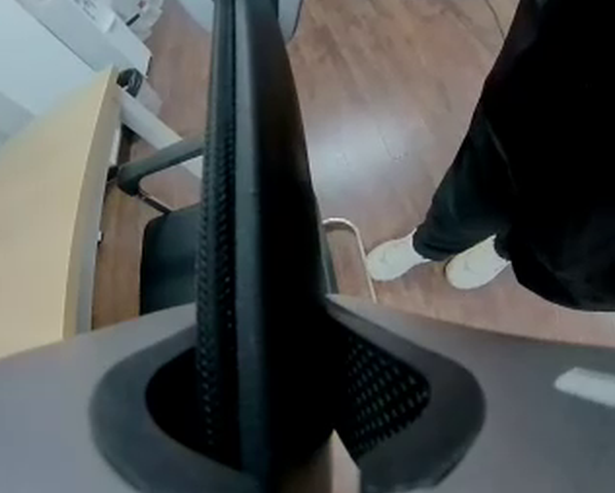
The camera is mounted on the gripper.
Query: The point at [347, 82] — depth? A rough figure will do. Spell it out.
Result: One thousand one hundred ninety-five millimetres.
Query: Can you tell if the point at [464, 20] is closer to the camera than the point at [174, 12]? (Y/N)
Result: Y.
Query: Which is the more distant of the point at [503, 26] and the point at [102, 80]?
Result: The point at [503, 26].
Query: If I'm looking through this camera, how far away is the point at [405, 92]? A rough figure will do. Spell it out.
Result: One thousand ninety-nine millimetres.
